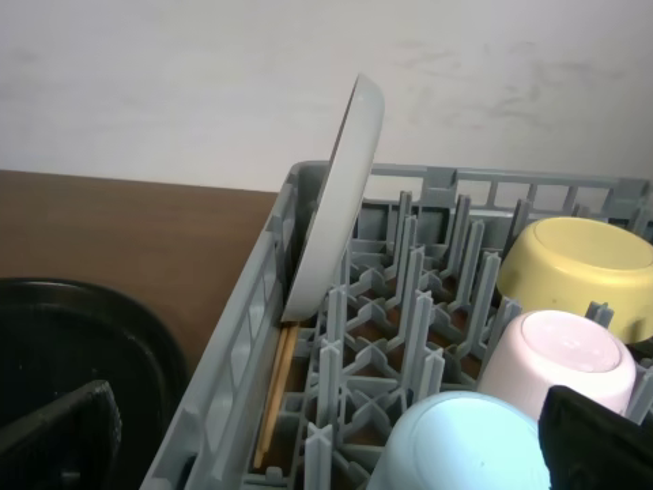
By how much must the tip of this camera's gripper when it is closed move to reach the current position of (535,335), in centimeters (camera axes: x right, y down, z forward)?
(10.3, 1.0, 12.2)

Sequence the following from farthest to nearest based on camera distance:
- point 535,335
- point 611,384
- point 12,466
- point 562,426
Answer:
point 535,335 → point 611,384 → point 562,426 → point 12,466

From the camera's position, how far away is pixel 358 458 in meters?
0.260

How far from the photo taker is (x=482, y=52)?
55.4 cm

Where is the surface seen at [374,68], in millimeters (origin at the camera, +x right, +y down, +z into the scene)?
(63, -230, 574)

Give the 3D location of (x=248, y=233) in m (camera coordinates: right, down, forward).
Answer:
(-0.097, -0.014, 0.546)

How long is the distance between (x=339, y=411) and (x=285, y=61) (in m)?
0.460

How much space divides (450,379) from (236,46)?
488mm

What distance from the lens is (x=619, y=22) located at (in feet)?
1.718

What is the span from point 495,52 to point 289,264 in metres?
0.402

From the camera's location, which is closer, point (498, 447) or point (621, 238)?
point (498, 447)

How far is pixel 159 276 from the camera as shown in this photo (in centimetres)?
45.5

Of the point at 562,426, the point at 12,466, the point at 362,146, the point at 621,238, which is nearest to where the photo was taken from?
the point at 12,466

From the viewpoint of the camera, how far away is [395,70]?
57.3cm

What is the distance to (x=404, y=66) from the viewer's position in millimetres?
570

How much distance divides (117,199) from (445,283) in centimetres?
46.3

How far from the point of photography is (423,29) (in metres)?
0.548

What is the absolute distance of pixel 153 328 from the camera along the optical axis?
0.358 metres

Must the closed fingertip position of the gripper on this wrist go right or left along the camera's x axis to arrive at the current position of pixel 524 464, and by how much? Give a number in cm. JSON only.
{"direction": "right", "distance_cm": 6.0}

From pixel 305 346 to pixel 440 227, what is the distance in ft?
0.708

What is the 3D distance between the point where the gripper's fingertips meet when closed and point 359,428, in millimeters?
203

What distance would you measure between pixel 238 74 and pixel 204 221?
0.204 metres

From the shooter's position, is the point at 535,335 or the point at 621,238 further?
the point at 621,238

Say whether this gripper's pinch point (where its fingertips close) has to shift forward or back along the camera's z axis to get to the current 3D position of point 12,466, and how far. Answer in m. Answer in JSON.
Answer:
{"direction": "back", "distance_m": 0.030}

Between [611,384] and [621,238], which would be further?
[621,238]

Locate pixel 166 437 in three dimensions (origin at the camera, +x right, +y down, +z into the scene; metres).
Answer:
(-0.063, 0.076, 0.173)

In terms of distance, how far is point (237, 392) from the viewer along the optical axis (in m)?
0.240
